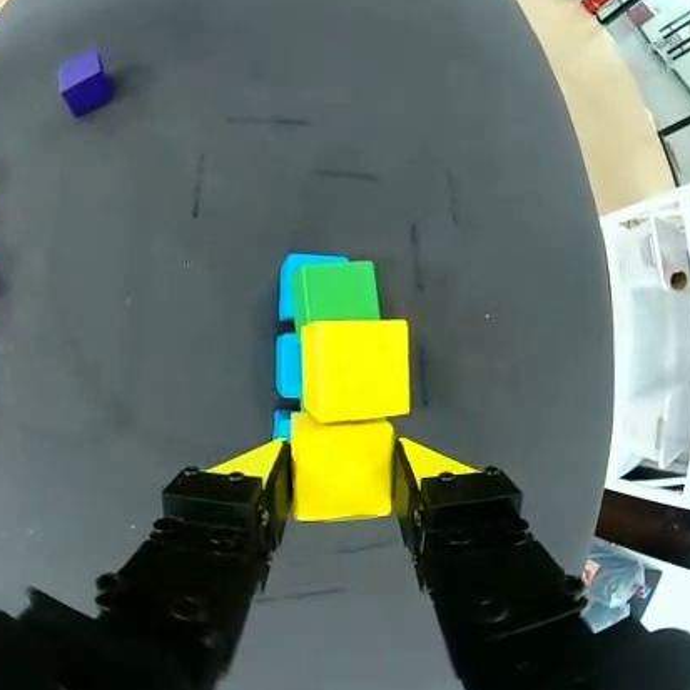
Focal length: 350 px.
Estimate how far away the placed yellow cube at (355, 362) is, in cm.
10.6
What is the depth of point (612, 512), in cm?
113.0
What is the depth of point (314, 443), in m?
0.104
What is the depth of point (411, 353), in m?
0.205
